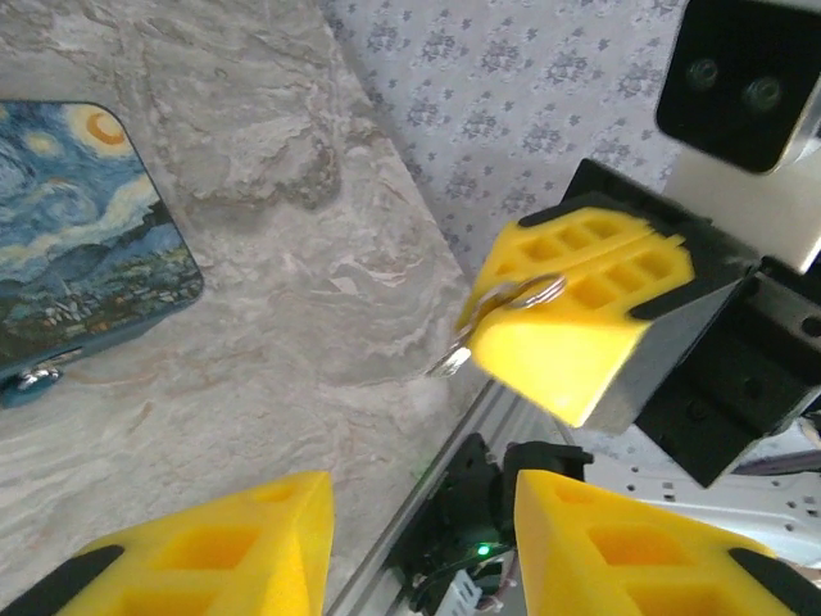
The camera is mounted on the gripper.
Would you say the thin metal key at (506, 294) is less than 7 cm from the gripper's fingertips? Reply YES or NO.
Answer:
YES
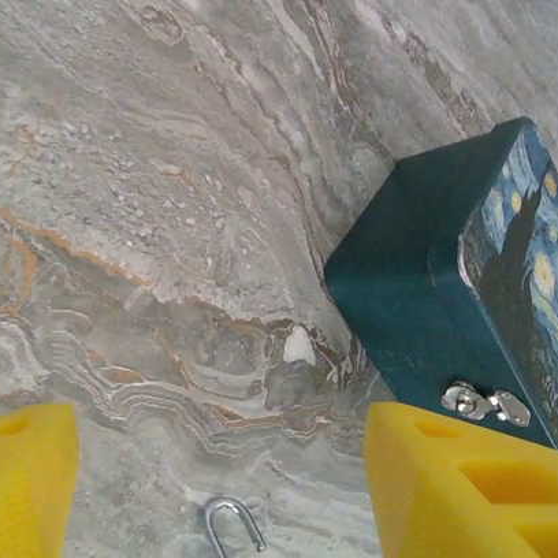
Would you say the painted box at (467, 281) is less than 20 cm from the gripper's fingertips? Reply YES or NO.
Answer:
YES
